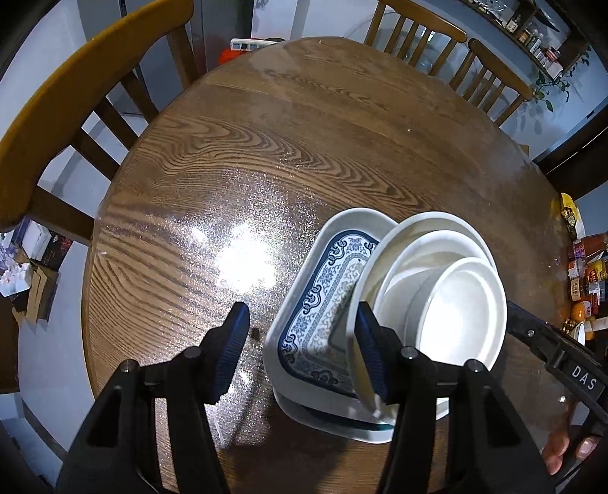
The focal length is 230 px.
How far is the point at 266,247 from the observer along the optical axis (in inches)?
7.88

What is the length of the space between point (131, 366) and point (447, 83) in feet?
4.63

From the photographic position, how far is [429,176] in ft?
0.87

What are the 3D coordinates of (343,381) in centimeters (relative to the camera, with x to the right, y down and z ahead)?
(2.9, 9.8, 14.9)

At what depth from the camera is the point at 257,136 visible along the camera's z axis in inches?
9.25

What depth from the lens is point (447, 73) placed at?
2.601ft

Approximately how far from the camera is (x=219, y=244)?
194 millimetres

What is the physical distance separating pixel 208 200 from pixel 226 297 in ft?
0.30

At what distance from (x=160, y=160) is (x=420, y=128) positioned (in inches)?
14.20

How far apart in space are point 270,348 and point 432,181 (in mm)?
272

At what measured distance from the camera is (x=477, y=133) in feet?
1.13

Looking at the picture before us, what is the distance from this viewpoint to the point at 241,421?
151mm

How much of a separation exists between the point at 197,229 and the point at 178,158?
0.09m

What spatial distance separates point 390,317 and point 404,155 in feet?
0.77

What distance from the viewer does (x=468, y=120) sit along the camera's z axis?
0.35m

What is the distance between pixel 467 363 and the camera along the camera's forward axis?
2.47 inches

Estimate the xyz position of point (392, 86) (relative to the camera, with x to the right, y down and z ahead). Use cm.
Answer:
(15.7, -28.8, 32.3)

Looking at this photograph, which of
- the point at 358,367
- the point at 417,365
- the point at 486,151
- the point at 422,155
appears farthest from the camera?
the point at 486,151

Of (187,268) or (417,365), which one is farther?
(187,268)

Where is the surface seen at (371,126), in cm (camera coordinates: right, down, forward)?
(8.9, -16.0, 27.2)

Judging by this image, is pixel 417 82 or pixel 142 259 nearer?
pixel 142 259

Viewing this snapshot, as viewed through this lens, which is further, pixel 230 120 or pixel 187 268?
pixel 230 120

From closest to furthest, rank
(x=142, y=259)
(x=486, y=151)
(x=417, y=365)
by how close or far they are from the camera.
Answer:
(x=417, y=365)
(x=142, y=259)
(x=486, y=151)
